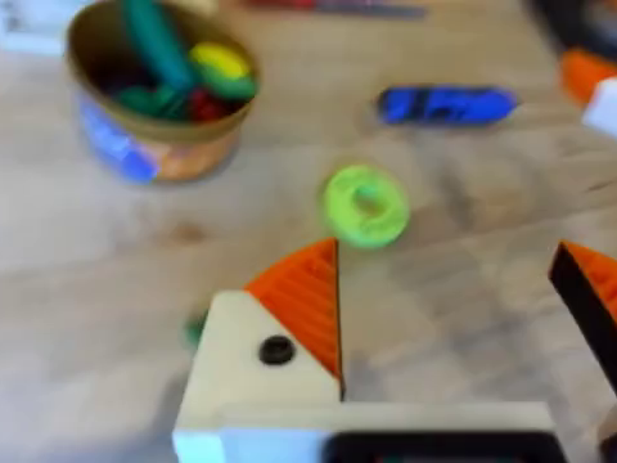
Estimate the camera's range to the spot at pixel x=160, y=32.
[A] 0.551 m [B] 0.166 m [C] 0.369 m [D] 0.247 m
[C]
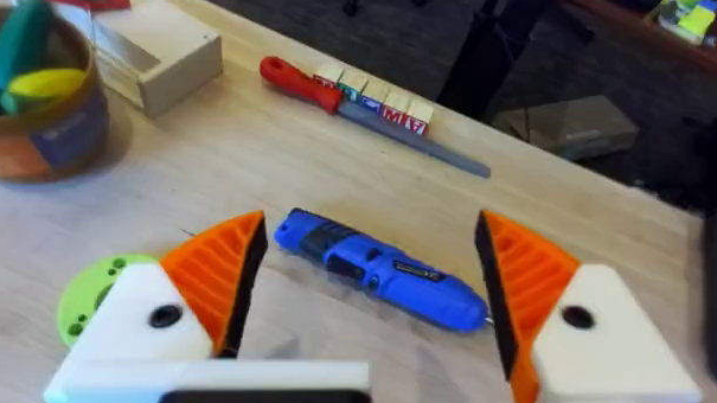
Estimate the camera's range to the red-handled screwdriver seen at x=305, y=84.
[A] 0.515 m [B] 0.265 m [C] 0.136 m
[A]
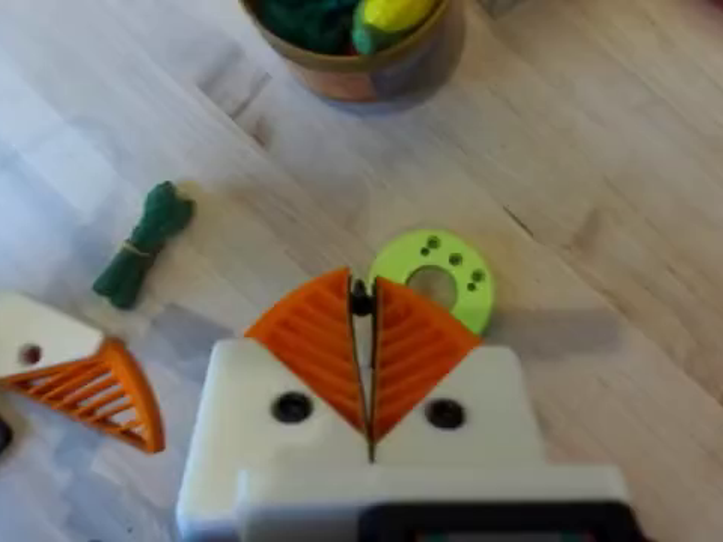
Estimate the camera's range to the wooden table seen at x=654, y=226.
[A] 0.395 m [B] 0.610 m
[A]
